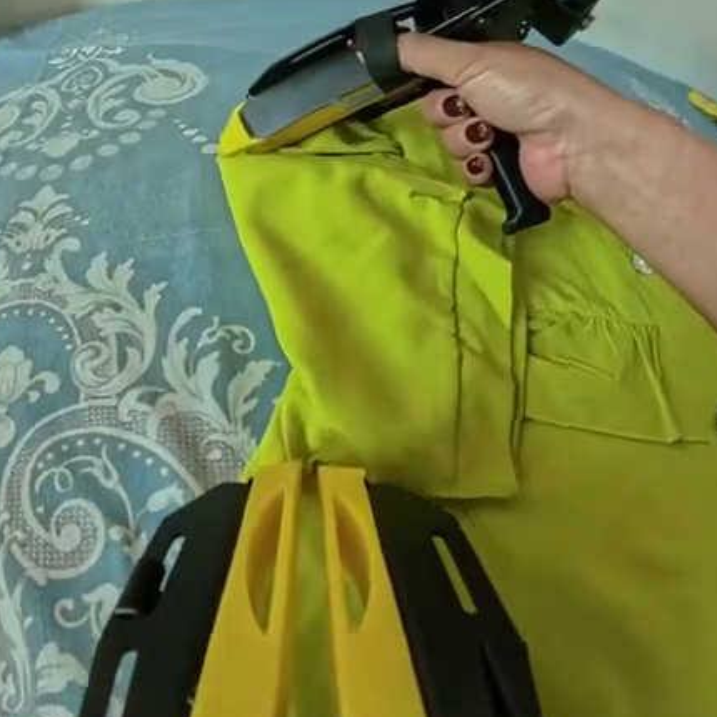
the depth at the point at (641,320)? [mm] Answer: 359 mm
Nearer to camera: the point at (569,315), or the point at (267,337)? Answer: The point at (267,337)
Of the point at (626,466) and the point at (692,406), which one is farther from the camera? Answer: The point at (692,406)
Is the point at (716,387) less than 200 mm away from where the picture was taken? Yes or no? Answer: No
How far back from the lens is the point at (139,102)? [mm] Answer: 452 mm
